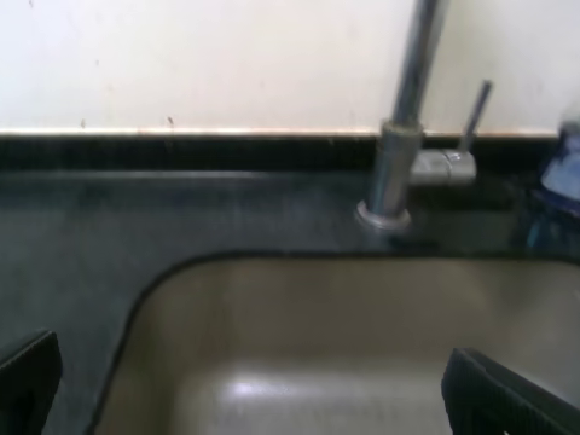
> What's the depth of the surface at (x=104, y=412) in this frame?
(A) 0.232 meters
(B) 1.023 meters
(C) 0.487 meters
(A) 0.232 meters
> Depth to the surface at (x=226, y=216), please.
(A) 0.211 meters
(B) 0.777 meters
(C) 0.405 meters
(C) 0.405 meters
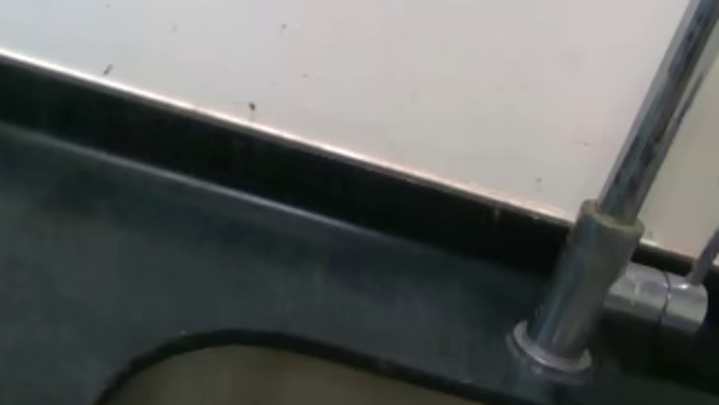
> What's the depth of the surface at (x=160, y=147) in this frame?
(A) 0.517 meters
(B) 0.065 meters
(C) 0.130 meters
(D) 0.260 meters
(A) 0.517 meters
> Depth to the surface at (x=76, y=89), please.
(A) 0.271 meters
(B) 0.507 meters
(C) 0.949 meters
(B) 0.507 meters
